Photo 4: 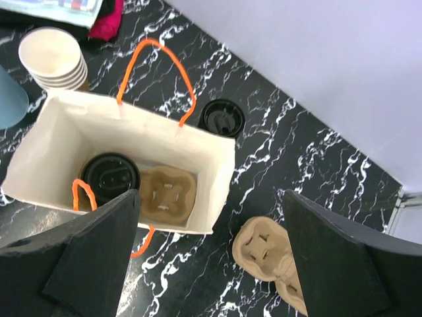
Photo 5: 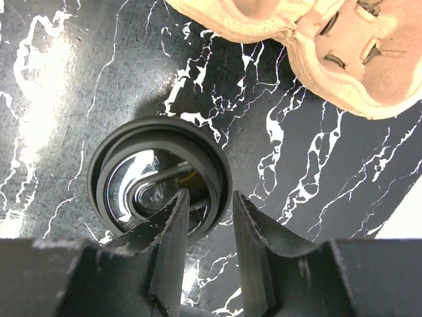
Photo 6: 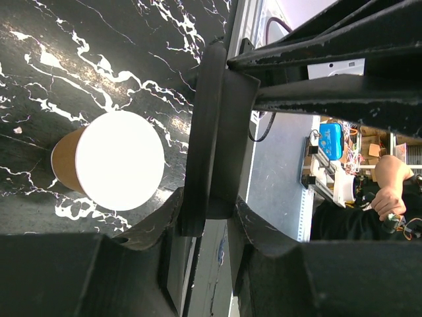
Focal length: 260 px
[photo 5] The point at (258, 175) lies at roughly 265mm from the camera.
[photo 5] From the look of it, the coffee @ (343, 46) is 207mm from the camera.
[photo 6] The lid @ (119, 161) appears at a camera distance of 223mm.
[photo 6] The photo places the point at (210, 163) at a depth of 87mm.
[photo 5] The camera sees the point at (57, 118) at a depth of 229mm.
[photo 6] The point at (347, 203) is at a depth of 1107mm.
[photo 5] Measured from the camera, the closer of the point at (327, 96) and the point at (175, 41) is the point at (327, 96).
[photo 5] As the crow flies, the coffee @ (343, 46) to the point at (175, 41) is 138mm.
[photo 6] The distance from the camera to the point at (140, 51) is 353mm.
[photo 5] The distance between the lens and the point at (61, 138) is 235mm.
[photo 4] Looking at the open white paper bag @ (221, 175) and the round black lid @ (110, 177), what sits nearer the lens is the open white paper bag.
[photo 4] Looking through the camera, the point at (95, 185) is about 392mm away.
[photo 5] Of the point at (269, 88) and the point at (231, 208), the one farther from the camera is the point at (231, 208).
